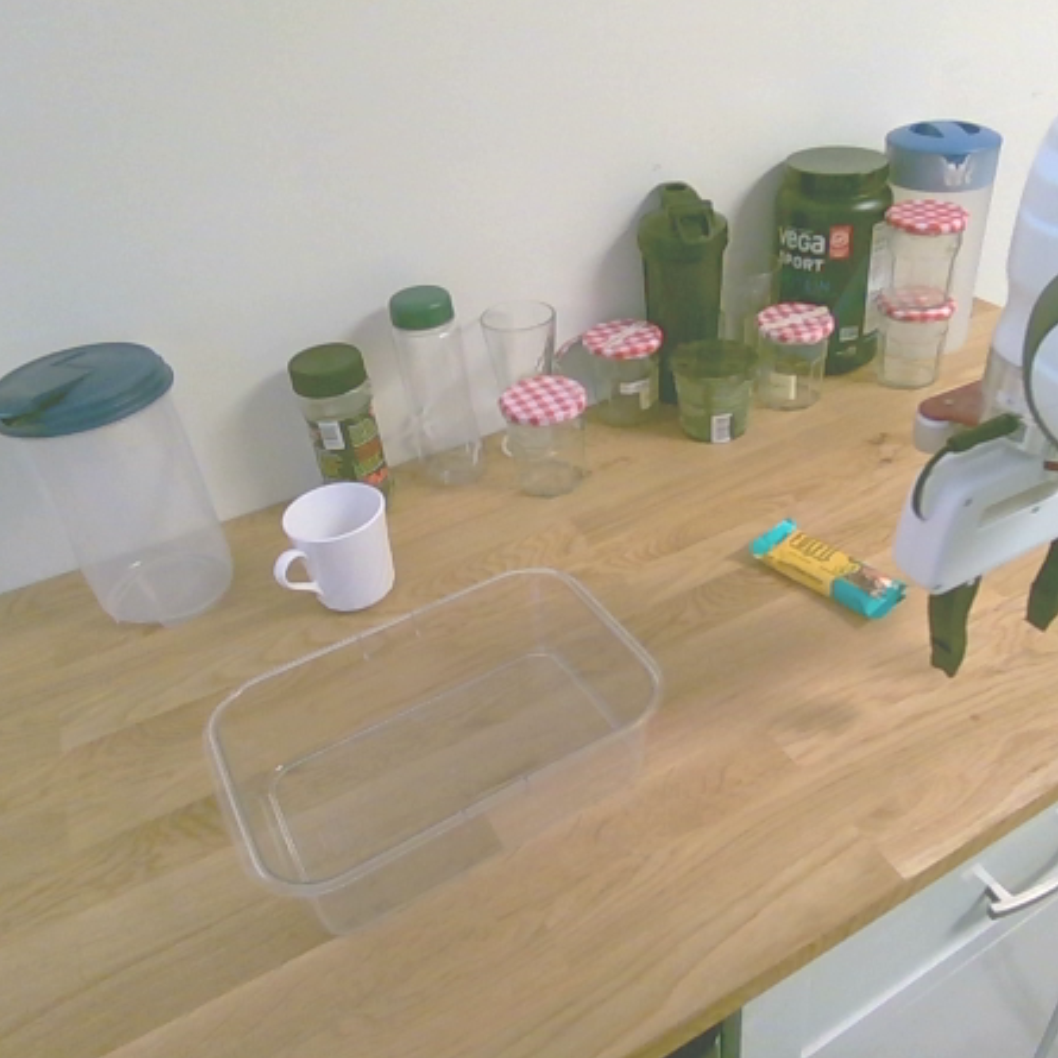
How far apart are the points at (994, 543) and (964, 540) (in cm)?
3.0
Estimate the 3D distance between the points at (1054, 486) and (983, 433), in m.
0.07
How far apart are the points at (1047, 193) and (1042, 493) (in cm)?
17.4
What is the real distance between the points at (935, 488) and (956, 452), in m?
0.02
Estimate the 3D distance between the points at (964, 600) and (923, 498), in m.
0.10
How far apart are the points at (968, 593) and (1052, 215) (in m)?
0.23
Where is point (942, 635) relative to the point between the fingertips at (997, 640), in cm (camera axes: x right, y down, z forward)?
-4.9, -0.7, -3.1
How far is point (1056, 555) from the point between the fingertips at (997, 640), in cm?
7.0
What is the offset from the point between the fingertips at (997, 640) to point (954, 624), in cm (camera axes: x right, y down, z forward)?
-4.8, -1.7, -5.1
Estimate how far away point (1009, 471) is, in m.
0.51
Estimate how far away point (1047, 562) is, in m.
0.63
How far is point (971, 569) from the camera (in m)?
0.54
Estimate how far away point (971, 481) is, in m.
0.50
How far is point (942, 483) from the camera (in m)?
0.51
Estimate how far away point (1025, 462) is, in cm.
51.7
